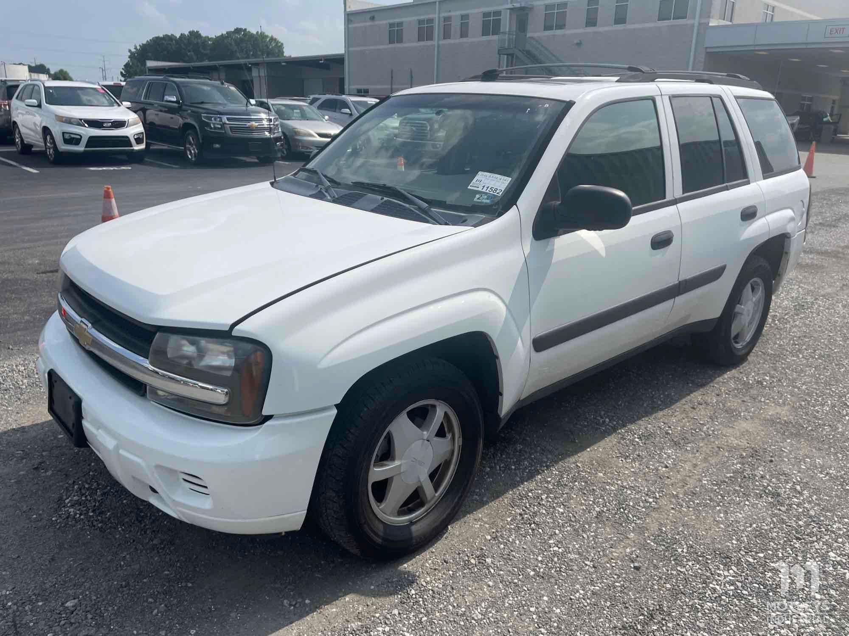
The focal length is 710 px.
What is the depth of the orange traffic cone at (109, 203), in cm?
617.2
